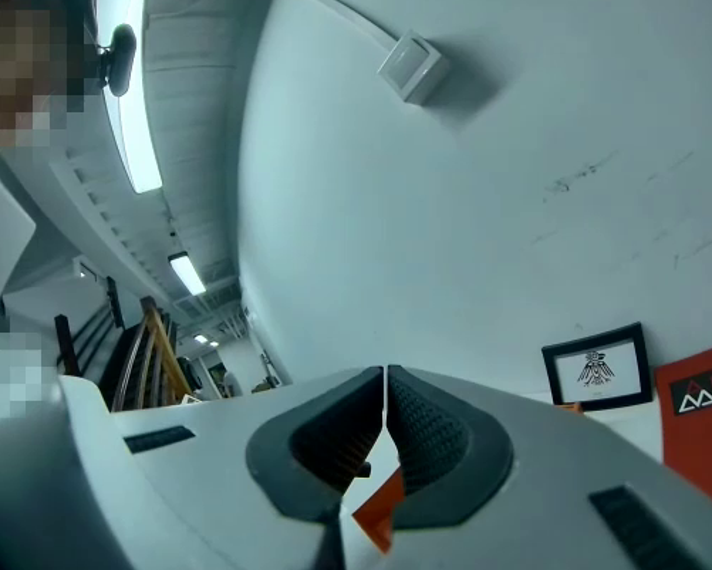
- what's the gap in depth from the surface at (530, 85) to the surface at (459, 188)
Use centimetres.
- 14.0 centimetres.
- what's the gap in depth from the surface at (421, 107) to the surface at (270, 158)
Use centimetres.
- 50.0 centimetres.
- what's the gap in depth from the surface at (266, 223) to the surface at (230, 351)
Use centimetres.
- 357.8 centimetres.
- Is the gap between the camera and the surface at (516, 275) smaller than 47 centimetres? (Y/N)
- Y.
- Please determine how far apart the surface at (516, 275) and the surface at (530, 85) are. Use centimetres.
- 26.2 centimetres.
